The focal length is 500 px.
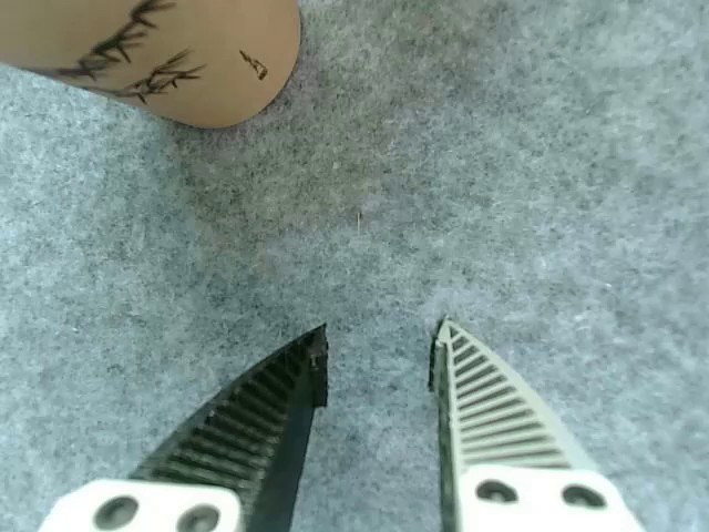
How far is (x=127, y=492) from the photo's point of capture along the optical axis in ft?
0.24

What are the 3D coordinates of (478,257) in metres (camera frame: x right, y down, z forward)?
(0.031, -0.002, 0.126)

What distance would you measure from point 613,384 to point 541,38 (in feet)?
0.28

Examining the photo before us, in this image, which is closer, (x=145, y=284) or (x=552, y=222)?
(x=552, y=222)

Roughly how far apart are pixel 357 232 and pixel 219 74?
50 mm

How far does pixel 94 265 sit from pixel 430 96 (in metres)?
0.11

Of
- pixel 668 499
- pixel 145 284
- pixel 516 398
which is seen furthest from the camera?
pixel 145 284

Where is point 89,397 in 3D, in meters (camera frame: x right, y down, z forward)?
(-0.079, 0.039, 0.149)

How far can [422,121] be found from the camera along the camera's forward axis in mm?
131

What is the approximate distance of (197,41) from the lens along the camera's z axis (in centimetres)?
9.7

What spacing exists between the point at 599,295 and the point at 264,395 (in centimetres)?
8.1

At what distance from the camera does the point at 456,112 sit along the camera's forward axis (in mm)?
129

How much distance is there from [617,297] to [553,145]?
4.0cm

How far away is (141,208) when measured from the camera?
0.482ft

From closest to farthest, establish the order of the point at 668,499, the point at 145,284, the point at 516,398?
the point at 516,398 → the point at 668,499 → the point at 145,284

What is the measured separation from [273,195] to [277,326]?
0.04m

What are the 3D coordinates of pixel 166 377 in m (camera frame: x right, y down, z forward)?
(-0.054, 0.032, 0.143)

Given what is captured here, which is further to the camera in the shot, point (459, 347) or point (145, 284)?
point (145, 284)

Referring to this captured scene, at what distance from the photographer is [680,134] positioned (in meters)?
0.12

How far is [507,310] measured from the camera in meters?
0.12

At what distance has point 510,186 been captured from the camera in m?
0.12

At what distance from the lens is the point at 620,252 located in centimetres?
11.9
